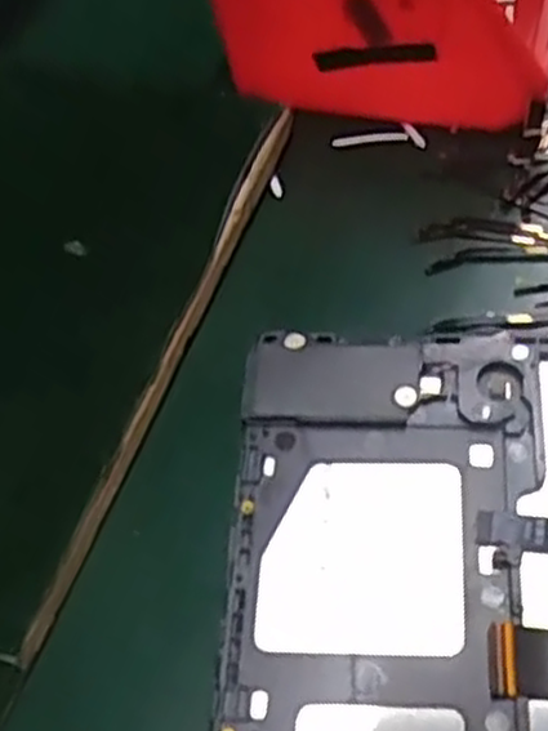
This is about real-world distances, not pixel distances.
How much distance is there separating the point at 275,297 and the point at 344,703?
0.20m

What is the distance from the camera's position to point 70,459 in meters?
0.32

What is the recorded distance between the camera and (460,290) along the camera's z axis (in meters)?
0.34

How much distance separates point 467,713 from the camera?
0.557ft

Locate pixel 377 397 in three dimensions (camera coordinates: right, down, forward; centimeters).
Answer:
(2.3, 0.7, 20.5)

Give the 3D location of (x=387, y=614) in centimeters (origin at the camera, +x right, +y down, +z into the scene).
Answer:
(2.3, 5.0, 18.2)

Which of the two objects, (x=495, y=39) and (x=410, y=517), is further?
(x=495, y=39)

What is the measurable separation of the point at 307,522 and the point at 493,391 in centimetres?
5.2

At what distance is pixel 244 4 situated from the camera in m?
0.36

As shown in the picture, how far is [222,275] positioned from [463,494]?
180 mm

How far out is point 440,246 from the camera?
0.35 meters

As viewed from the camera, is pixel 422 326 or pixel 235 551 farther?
pixel 422 326

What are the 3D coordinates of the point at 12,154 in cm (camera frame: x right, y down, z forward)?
(-10.6, -8.7, 40.1)

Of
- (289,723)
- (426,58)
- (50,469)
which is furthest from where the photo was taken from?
(426,58)

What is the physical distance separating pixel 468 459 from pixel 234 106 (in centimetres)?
24.6

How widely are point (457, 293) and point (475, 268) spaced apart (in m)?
0.01

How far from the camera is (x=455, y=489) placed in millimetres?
195

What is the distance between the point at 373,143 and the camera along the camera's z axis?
0.39 m

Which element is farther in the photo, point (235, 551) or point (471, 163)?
point (471, 163)

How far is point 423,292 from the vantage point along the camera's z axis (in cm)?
34.7

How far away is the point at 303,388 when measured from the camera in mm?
208

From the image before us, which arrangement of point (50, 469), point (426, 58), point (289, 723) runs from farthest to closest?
1. point (426, 58)
2. point (50, 469)
3. point (289, 723)

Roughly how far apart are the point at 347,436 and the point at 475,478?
0.03 metres
